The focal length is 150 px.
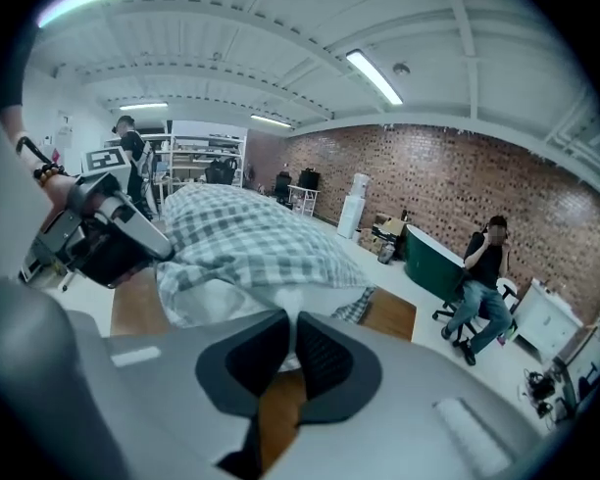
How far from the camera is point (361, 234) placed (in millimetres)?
2904

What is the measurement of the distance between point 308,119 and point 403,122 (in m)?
3.134

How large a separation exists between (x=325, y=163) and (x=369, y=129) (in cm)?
151.5

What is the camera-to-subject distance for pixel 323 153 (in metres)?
4.031

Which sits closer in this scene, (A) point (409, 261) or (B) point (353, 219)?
(A) point (409, 261)

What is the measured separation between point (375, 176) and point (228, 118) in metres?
4.743

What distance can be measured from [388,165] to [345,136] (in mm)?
1527

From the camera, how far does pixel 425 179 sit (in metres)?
2.146

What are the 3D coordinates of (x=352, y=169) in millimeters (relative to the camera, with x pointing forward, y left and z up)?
(3368, -1328, 1755)

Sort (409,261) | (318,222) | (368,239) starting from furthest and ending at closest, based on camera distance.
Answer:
(318,222), (368,239), (409,261)

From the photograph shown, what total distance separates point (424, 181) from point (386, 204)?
2.863 feet

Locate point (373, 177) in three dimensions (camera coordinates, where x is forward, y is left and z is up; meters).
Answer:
(2.980, -1.661, 1.398)

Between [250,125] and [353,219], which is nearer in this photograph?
[353,219]

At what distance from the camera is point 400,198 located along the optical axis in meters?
2.574

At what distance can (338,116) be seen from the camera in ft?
11.012

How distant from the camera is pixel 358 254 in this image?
260.8 cm

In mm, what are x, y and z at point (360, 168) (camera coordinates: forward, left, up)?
(3186, -1461, 1703)

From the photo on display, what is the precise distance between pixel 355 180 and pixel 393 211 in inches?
40.53

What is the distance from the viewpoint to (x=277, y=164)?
6017 millimetres

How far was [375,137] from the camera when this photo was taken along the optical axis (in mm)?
2755

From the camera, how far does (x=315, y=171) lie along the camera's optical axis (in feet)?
13.933

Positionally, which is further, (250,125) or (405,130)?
(250,125)

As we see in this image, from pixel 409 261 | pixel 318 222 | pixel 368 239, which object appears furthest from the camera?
pixel 318 222
